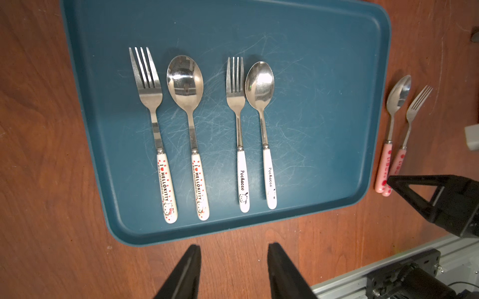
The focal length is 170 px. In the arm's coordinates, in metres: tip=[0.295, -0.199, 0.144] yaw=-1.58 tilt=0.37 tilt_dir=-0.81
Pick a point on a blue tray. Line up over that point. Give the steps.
Blue tray: pixel (321, 42)
Going straight down, the gripper lands at: (210, 171)
Gap right in the picture: about 0.149 m
Gap up in the picture: about 0.150 m
Picture right, in the arm's axes = (cos(yaw), sin(yaw)) = (cos(-1.58), sin(-1.58)) = (-0.009, -1.000)
Picture up, in the arm's axes = (-sin(yaw), cos(yaw)) = (1.000, -0.009)
Move = gap right * picture right + gap up * picture up = 0.149 * (-0.009, -1.000) + 0.150 * (1.000, -0.009) = (0.149, -0.150) m
Target = tip + move = (0.295, -0.199) + (0.149, -0.150) = (0.444, -0.349) m
Distance to move = sqrt(0.149^2 + (-0.150)^2) = 0.211 m
Lined up before moving (within 0.02 m)? 0.211 >= 0.02, so no
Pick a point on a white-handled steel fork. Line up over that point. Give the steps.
White-handled steel fork: pixel (150, 92)
Going straight down, the gripper lands at: (210, 171)
Gap right in the picture: about -0.061 m
Gap up in the picture: about 0.088 m
Picture right, in the arm's axes = (cos(yaw), sin(yaw)) = (cos(-1.58), sin(-1.58)) = (-0.009, -1.000)
Picture up, in the arm's axes = (-sin(yaw), cos(yaw)) = (1.000, -0.009)
Move = gap right * picture right + gap up * picture up = -0.061 * (-0.009, -1.000) + 0.088 * (1.000, -0.009) = (0.089, 0.060) m
Target = tip + move = (0.295, -0.199) + (0.089, 0.060) = (0.384, -0.139) m
Distance to move = sqrt(0.089^2 + 0.060^2) = 0.107 m
Lined up before moving (within 0.02 m)? 0.107 >= 0.02, so no
